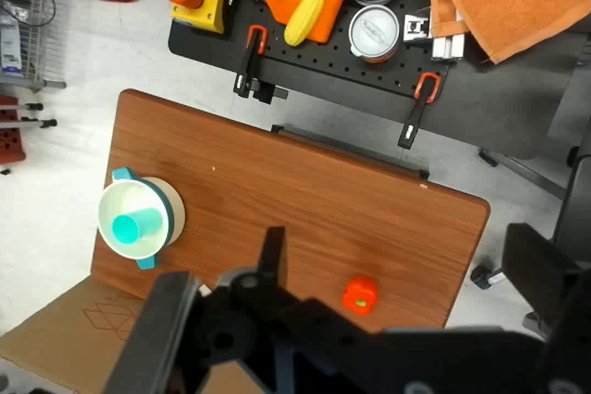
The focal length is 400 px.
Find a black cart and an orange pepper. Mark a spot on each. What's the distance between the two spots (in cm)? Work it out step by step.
Black cart: pixel (325, 76), depth ~ 61.3 cm
Orange pepper: pixel (360, 295), depth ~ 57.1 cm
Offset in the image plane ~ 32.8 cm
Depth offset = 61.3 - 57.1 = 4.2 cm
Distance = sqrt(offset in the image plane**2 + depth offset**2) = sqrt(32.8**2 + 4.2**2) = 33.1 cm
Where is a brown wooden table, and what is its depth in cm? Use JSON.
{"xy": [325, 208], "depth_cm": 60.5}
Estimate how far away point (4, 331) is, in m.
1.873
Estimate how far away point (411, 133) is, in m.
0.572
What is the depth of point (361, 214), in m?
0.594
